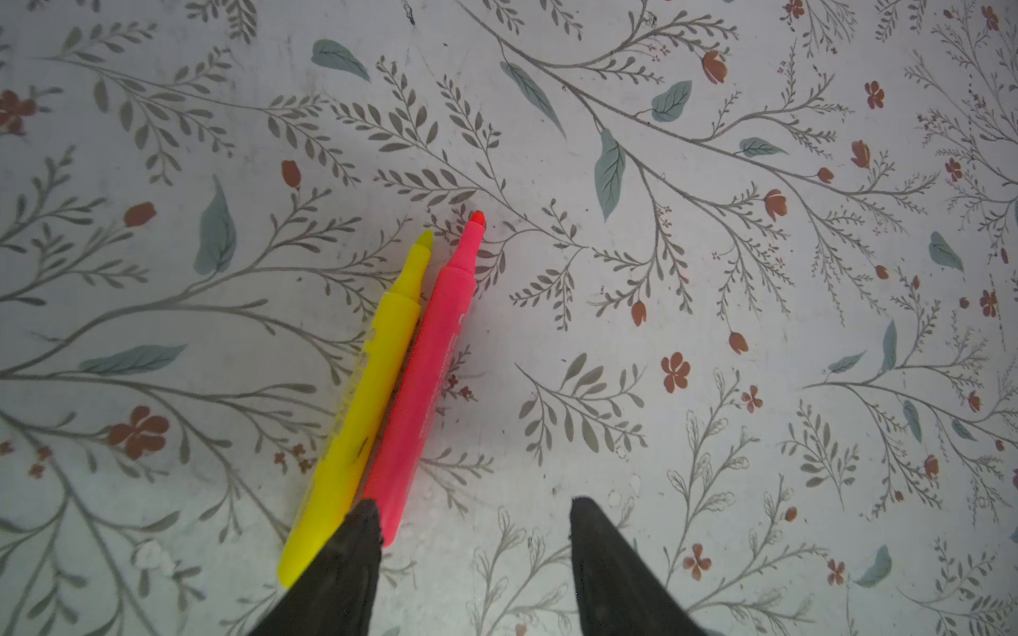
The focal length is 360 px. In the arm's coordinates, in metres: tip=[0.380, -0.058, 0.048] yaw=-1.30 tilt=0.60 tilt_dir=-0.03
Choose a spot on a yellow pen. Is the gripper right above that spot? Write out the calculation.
Yellow pen: at (337, 475)
Going straight down, the gripper lands at: (451, 467)
Gap right in the picture ≈ -0.039 m
Gap up in the picture ≈ 0.004 m
Picture right, in the arm's axes = (cos(yaw), sin(yaw)) = (cos(-1.30), sin(-1.30)) = (0.267, -0.964)
Picture up, in the arm's axes = (-sin(yaw), cos(yaw)) = (0.964, 0.267)
Move = gap right × picture right + gap up × picture up = -0.039 × (0.267, -0.964) + 0.004 × (0.964, 0.267) = (-0.007, 0.039) m
Target = tip + move = (0.380, -0.058) + (-0.007, 0.039) = (0.373, -0.019) m
Length of the move = √((-0.007)² + 0.039²) = 0.040 m
Lined up (within 0.02 m)? 0.040 ≥ 0.02, so no
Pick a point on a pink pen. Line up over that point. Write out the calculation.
Pink pen: at (390, 478)
Going straight down, the gripper lands at: (451, 467)
Gap right in the picture ≈ -0.023 m
Gap up in the picture ≈ 0.001 m
Picture right, in the arm's axes = (cos(yaw), sin(yaw)) = (cos(-1.30), sin(-1.30)) = (0.267, -0.964)
Picture up, in the arm's axes = (-sin(yaw), cos(yaw)) = (0.964, 0.267)
Move = gap right × picture right + gap up × picture up = -0.023 × (0.267, -0.964) + 0.001 × (0.964, 0.267) = (-0.005, 0.022) m
Target = tip + move = (0.380, -0.058) + (-0.005, 0.022) = (0.375, -0.036) m
Length of the move = √((-0.005)² + 0.022²) = 0.023 m
Lined up before the move (within 0.02 m)? 0.023 ≥ 0.02, so no
